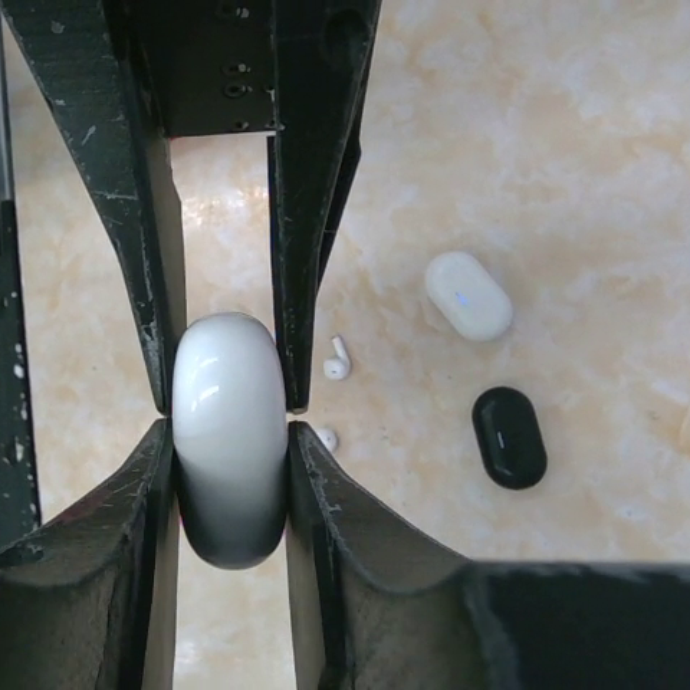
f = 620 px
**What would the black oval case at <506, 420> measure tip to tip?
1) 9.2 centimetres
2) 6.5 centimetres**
2)

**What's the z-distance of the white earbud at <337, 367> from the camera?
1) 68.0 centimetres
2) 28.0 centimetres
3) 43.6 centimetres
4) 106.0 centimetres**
3)

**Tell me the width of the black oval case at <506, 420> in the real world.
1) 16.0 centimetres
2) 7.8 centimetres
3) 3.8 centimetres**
3)

